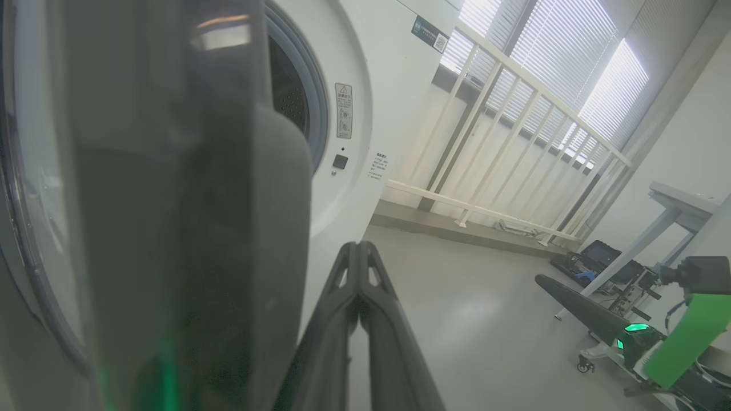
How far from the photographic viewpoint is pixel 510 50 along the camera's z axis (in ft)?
4.58

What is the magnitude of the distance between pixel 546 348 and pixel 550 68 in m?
1.41

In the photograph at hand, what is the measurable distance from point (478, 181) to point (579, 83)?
86.4 cm

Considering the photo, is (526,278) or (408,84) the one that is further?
(526,278)

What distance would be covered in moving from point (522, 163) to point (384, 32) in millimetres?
1510

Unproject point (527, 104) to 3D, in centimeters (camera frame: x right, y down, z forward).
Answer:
(85.3, -48.8, 144.1)

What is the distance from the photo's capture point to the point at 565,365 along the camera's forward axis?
3.190 feet

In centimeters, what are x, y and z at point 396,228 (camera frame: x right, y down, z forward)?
(18.8, 16.1, 157.1)

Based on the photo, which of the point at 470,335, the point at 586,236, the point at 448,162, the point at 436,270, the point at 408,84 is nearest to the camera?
the point at 408,84

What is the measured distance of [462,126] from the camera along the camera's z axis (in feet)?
4.75

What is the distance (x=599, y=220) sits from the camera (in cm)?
204.6

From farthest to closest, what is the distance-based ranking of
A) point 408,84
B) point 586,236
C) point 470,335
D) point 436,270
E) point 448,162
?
1. point 586,236
2. point 448,162
3. point 436,270
4. point 470,335
5. point 408,84

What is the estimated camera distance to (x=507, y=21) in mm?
1318

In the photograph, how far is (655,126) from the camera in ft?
6.32

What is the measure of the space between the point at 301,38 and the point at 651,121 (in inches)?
106.85

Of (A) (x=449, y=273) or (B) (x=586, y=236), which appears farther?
(B) (x=586, y=236)

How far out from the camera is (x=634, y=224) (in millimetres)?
1839

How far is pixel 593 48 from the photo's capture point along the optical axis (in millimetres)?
1545

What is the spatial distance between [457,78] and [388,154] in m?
1.06

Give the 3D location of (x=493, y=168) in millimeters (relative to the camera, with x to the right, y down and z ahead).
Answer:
(719, -171, 1555)

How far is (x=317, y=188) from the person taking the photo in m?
0.47

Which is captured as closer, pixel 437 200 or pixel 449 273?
pixel 449 273

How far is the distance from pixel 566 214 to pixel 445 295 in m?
1.43
